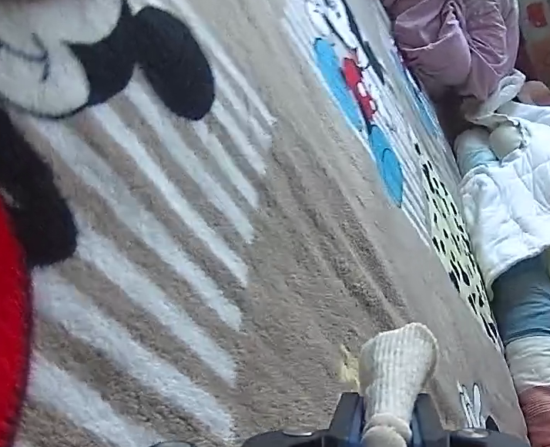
Input: depth from camera for the cream garment located at (393, 371)
Use a full sentence.
Output: The distance from the camera to the cream garment located at (393, 371) comes out to 15.2 cm.
Input: What depth would a depth sensor at the camera report for the surface at (503, 142)? Use a full sentence.
Output: The distance from the camera to the surface at (503, 142) comes out to 114.0 cm.
Input: distance from camera to the surface at (206, 281)? Use a full sentence.
Output: Along the camera's viewing axis, the surface at (206, 281) is 20.3 cm out.
Input: Quick check: how far is the cartoon-mouse blanket located at (151, 210) from the cream garment located at (393, 371)? Use a full sentence.
Output: The cream garment located at (393, 371) lies at a distance from the cartoon-mouse blanket located at (151, 210) of about 9.4 cm.
Input: Answer this for the image: the surface at (474, 52) closer to the camera than the cartoon-mouse blanket located at (151, 210)? Reply YES or NO.
Output: NO
Input: Is the distance from the camera to the surface at (138, 126) smaller than the distance from the camera to the surface at (479, 260)? Reply YES or NO.
Output: YES
